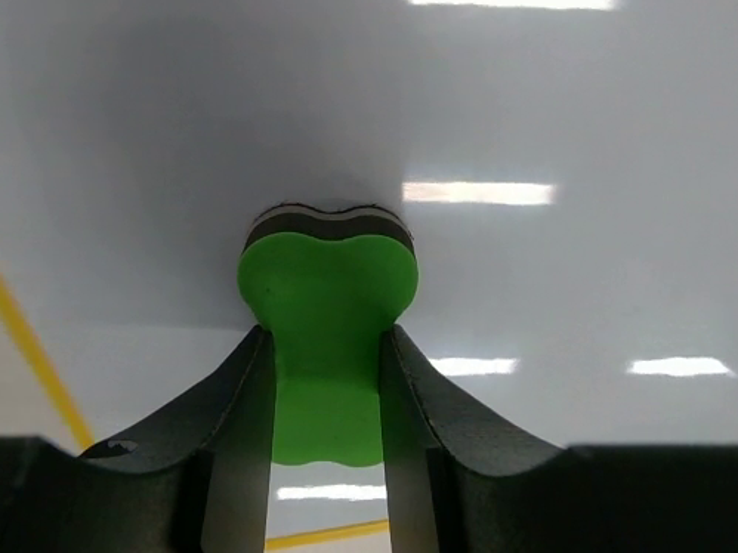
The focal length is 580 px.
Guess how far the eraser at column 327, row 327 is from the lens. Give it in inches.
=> ~5.4 in
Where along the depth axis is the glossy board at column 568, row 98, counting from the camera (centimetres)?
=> ~12.9 cm
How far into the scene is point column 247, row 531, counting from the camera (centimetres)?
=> ~8.3 cm
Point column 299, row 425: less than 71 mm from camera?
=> No
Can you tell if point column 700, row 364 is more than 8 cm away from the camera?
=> Yes
